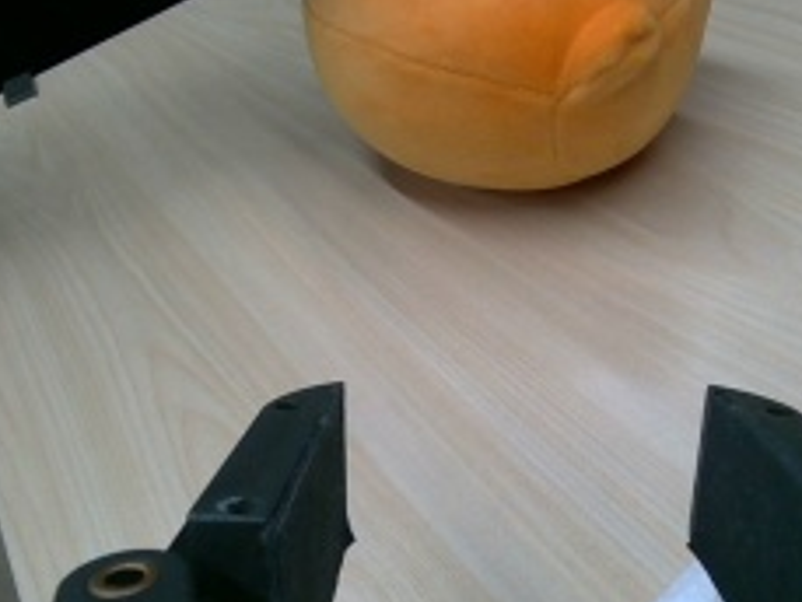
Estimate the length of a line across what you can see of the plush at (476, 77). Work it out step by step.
Actual size: about 12.2 cm
Endpoints: (320, 77), (688, 77)
Apparent size = 688 - 320 = 368 px
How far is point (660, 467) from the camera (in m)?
0.196
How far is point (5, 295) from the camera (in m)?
0.337
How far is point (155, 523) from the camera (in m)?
0.227
